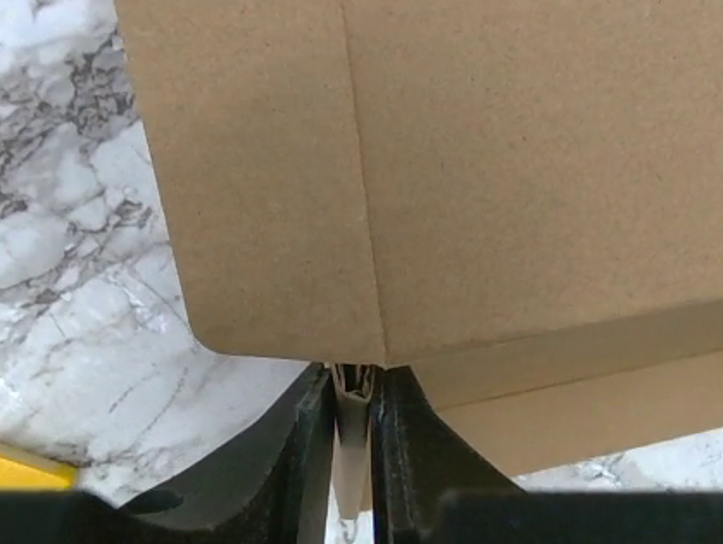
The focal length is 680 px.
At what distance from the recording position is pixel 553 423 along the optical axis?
23.4cm

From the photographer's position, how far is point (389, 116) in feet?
0.31

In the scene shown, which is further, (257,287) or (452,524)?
(257,287)

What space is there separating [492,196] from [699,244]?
1.40 inches

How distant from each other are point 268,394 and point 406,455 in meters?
0.18

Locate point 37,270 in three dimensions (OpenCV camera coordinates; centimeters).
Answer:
(-11.4, -0.1, 24.2)

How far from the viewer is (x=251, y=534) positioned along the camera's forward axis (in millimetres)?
60

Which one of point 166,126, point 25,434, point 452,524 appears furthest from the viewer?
point 25,434

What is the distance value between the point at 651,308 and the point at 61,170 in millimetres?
211

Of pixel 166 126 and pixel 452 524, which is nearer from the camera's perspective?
pixel 452 524

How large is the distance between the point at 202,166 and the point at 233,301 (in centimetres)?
2.0

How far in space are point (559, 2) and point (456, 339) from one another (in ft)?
0.17

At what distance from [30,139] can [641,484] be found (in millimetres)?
287

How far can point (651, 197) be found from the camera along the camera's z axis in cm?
10.2

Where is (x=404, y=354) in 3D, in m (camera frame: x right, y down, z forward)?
(0.007, 0.013, 0.104)

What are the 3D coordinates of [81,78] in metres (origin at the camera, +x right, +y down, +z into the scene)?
(-0.100, -0.069, 0.248)

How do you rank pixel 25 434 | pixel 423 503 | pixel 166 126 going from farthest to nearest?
pixel 25 434
pixel 166 126
pixel 423 503

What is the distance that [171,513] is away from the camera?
0.224 feet

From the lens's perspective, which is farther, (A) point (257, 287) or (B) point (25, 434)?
(B) point (25, 434)

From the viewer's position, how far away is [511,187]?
99mm

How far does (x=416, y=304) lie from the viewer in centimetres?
10.2

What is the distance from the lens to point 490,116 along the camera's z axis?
96mm

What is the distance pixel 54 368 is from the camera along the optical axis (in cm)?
24.3
